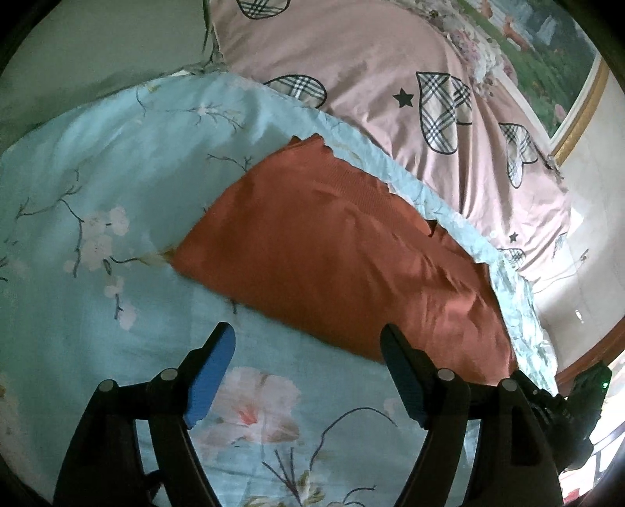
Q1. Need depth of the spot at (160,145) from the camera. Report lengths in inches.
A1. around 8.1 inches

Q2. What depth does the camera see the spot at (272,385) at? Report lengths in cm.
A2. around 13.6 centimeters

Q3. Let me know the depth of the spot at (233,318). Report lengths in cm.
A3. around 14.8 centimeters

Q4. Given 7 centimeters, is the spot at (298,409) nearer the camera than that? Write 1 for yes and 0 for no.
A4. 0

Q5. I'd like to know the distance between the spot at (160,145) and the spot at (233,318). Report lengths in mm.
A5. around 208 millimeters

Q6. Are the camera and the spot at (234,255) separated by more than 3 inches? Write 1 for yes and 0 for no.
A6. 1

